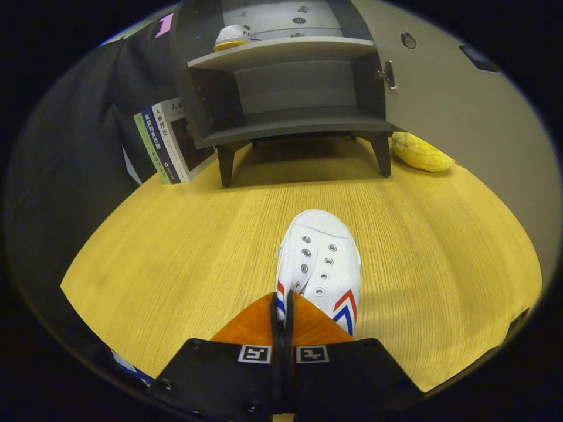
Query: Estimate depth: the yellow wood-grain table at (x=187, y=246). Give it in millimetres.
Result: 253
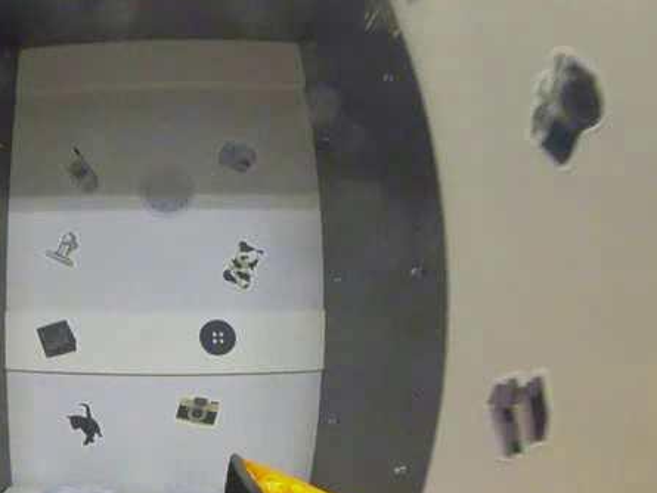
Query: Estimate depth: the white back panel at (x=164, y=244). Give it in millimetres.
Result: 492
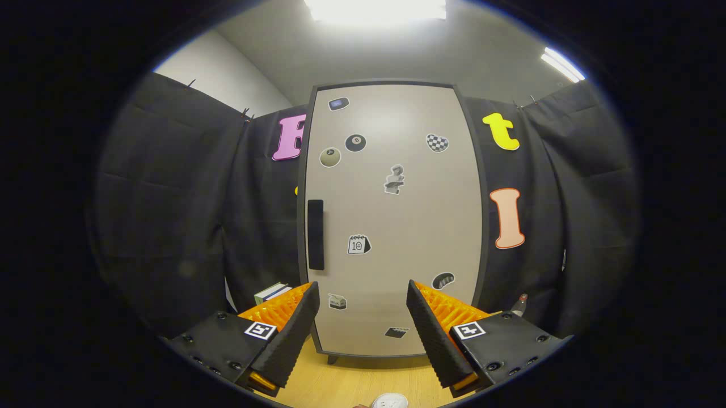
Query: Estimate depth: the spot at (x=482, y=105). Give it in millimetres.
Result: 793
